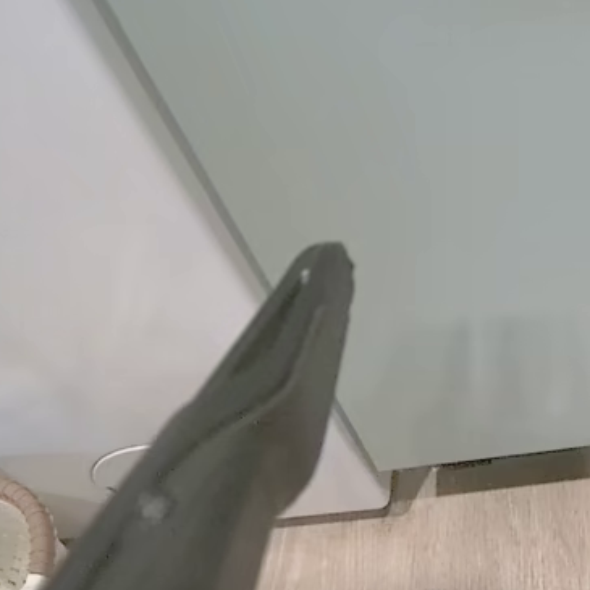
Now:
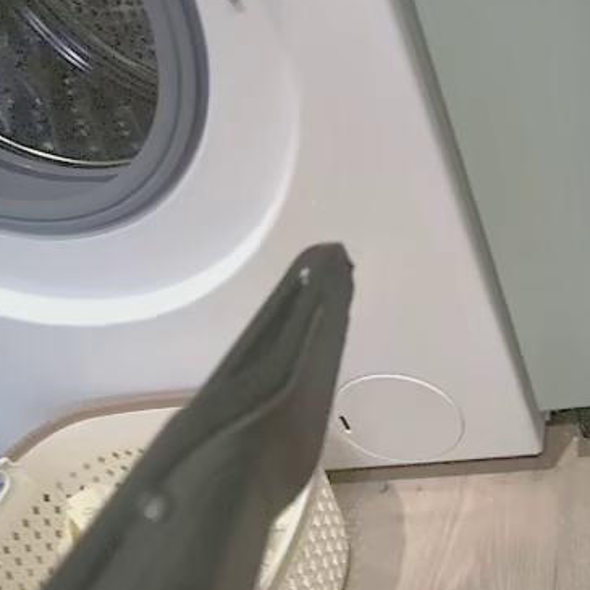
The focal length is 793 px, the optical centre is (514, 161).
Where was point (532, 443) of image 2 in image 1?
[376, 499]
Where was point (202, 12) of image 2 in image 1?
out of view
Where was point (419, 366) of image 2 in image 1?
hidden
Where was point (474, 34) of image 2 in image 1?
out of view
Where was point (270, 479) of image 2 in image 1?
on the gripper
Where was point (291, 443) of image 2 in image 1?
on the gripper
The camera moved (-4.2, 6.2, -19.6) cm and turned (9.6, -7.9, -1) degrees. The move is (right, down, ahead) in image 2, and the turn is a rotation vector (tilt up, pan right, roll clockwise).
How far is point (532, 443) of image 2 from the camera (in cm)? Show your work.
Match in image 1: (376, 499)
Lens distortion: small
Corrected for the turn = (376, 499) rotated by (-9.6, 7.9, 1) degrees = (472, 661)
Shift in y = 661 − 443 = 218 px
Pixels from centre = 661 − 161 = 500 px
Depth = (focal length × move down − pixels from centre × move ahead) ÷ shift = (793 × 6.2 − 500 × (-19.6)) ÷ 218 = (4916.6 − (-9800)) ÷ 218 = 14716.6 ÷ 218 = 67.5 cm
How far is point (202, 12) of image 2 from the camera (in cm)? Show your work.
Match in image 1: out of view, so can't triangulate
Depth ≈ 49.3 cm
